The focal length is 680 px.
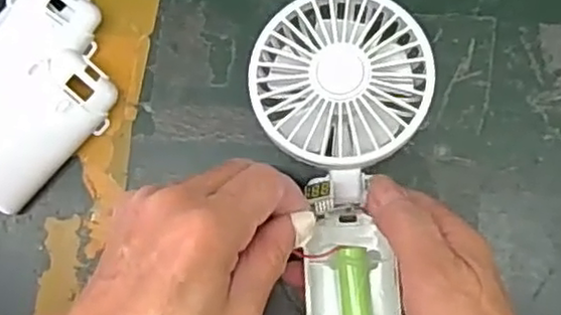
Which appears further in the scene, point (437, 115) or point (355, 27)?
point (437, 115)

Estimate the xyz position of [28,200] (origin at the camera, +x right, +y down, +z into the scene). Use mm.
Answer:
(-141, 24, 369)

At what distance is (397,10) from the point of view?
33.6 cm

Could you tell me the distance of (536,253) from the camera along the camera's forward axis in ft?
1.189

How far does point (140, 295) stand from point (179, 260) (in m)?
0.023

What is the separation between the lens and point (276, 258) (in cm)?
29.8

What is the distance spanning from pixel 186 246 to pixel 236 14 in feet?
0.552

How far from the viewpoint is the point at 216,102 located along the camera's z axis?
0.379 metres

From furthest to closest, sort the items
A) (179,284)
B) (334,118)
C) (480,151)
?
(480,151)
(334,118)
(179,284)

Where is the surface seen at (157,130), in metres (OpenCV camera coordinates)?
(-0.069, -0.015, 0.377)

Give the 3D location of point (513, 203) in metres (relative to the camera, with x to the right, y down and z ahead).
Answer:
(0.122, 0.024, 0.366)

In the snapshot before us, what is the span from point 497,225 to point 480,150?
4.1cm

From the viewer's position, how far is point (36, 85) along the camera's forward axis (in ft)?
1.165

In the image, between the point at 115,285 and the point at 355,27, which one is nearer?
the point at 115,285

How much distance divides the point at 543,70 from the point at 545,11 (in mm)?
32

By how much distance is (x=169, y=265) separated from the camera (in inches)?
10.39

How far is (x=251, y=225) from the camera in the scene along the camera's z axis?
0.275 m

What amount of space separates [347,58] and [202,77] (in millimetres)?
90

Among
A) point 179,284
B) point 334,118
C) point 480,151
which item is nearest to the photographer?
point 179,284

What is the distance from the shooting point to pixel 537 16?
375 mm

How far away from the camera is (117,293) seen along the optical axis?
27.0cm

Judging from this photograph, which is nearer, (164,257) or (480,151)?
(164,257)

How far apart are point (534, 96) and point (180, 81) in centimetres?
19.1
